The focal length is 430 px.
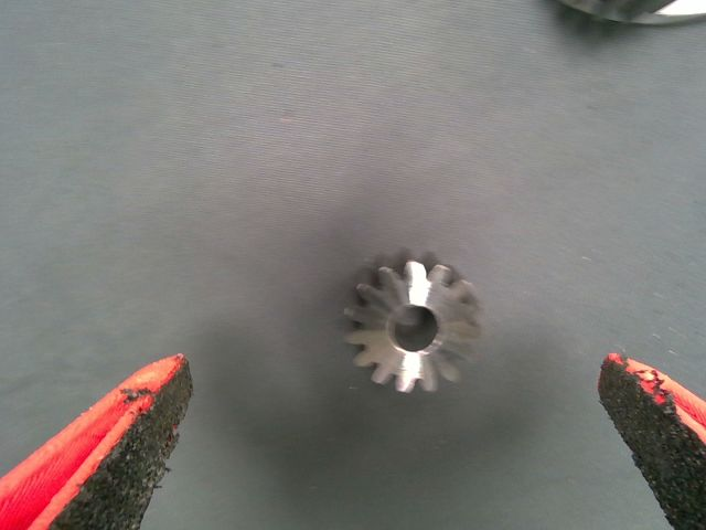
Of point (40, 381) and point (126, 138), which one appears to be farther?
point (40, 381)

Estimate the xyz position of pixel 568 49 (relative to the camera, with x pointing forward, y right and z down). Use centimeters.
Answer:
(13.0, 6.5, -6.5)

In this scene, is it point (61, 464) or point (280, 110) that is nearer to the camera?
point (61, 464)

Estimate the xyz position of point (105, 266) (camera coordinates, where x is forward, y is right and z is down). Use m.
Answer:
(0.148, -0.090, 0.003)

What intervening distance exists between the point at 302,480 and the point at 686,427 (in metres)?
0.138

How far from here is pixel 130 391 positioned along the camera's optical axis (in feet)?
0.259

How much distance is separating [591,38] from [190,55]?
12.5 cm

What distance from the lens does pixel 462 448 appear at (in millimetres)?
161

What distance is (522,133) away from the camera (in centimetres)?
13.6

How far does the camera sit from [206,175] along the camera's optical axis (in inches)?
5.51

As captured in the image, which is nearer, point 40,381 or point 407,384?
point 407,384

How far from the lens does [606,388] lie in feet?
0.310

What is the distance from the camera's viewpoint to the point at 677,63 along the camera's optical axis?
13.0 cm

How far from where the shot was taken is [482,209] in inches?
5.55

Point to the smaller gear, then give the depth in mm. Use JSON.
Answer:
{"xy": [414, 325], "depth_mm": 133}

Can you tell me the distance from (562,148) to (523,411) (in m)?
0.095

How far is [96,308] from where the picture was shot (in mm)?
153

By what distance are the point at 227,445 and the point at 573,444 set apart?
0.134m
